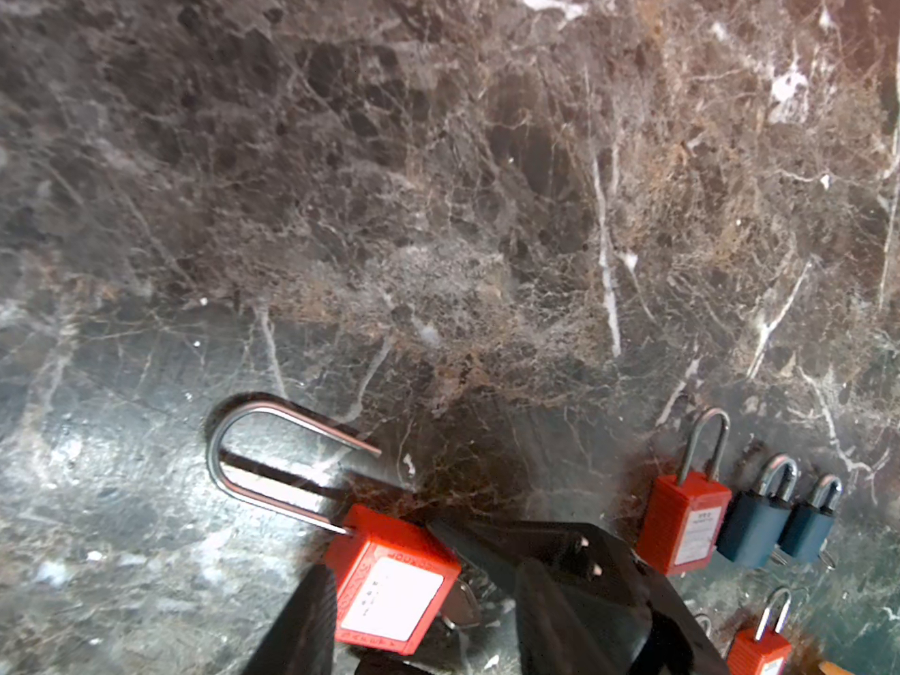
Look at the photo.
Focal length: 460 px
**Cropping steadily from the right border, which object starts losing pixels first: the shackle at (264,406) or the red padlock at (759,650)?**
The red padlock.

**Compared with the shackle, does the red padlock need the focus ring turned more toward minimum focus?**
No.

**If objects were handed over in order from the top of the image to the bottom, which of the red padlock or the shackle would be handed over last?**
The red padlock.

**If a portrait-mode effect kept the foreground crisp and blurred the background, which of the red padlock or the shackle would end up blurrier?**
The red padlock.

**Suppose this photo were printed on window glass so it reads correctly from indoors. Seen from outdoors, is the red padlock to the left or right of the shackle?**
Left.

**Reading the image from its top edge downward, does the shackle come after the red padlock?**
No.

